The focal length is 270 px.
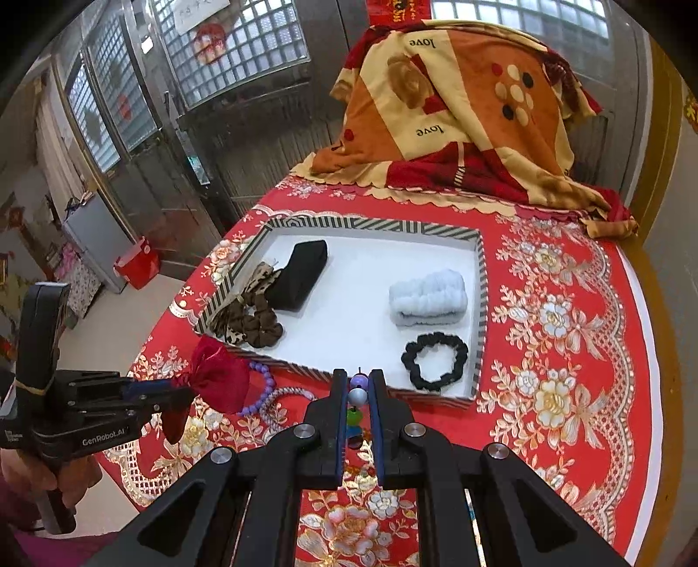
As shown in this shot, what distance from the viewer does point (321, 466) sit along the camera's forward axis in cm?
6.4

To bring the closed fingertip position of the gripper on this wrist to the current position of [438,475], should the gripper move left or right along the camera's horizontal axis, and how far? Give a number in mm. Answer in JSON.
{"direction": "right", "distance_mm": 20}

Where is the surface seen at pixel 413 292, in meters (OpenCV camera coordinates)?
(0.066, -0.018, 0.279)

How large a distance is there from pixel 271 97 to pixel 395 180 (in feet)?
1.971

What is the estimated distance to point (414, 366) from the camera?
25.5cm

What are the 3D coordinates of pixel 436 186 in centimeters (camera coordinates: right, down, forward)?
(15.9, -23.2, 45.0)

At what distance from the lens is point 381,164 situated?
48.1 centimetres

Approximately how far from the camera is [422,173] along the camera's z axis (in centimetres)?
45.2

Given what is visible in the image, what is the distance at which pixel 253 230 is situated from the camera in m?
0.475

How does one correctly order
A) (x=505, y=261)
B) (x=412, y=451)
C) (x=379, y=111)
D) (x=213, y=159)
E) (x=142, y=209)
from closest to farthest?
(x=412, y=451), (x=505, y=261), (x=379, y=111), (x=213, y=159), (x=142, y=209)

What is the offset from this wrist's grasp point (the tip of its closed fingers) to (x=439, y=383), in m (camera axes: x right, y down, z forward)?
(0.082, 0.033, 0.108)

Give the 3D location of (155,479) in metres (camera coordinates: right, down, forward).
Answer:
(-0.248, 0.215, 0.219)

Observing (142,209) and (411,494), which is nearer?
(411,494)

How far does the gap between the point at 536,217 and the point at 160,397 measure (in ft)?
1.858

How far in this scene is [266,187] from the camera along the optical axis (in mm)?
1007

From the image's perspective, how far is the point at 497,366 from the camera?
0.247 meters

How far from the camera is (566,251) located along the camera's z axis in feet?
1.042

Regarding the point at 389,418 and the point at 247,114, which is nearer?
the point at 389,418

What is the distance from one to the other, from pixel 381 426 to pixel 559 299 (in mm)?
330

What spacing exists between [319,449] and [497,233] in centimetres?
40.9

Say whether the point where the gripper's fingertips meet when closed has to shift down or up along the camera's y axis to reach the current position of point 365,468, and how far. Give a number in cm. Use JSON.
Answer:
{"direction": "down", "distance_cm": 10.8}

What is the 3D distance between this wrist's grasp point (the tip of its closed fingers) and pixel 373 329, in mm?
171

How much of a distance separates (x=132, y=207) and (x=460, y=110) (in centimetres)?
238.6

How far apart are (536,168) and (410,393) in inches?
18.29

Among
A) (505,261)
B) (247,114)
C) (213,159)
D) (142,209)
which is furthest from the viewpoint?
(142,209)

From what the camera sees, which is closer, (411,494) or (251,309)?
(411,494)

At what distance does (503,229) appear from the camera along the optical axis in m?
0.368
